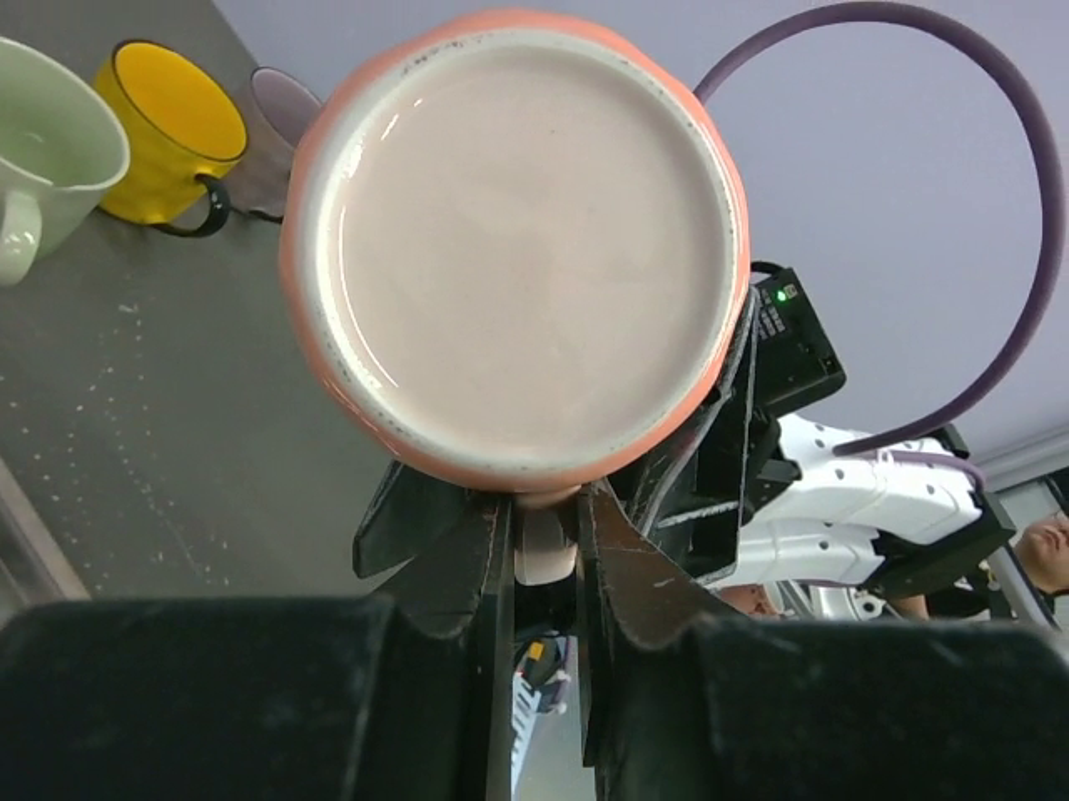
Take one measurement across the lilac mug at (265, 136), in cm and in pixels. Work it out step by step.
Real span ≈ 11.5 cm
Edge pixels: (239, 211), (287, 75)
Apparent span = √((287 - 239)² + (211 - 75)²) = 144 px
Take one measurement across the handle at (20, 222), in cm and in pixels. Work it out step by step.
Real span ≈ 4.1 cm
Edge pixels: (20, 192), (20, 279)
Apparent span = 279 - 192 = 87 px
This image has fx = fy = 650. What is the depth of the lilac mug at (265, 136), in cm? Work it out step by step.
Distance = focal length · real span / apparent span = 650 · 11.5 / 144 = 51.9 cm
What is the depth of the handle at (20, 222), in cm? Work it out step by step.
Distance = focal length · real span / apparent span = 650 · 4.1 / 87 = 30.6 cm
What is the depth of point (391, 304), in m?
0.103
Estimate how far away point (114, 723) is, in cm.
3.1
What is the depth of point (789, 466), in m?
0.378
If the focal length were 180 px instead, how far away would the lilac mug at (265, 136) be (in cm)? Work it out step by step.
Distance = focal length · real span / apparent span = 180 · 11.5 / 144 = 14.4 cm
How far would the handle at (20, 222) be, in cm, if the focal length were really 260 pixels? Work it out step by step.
Distance = focal length · real span / apparent span = 260 · 4.1 / 87 = 12.3 cm
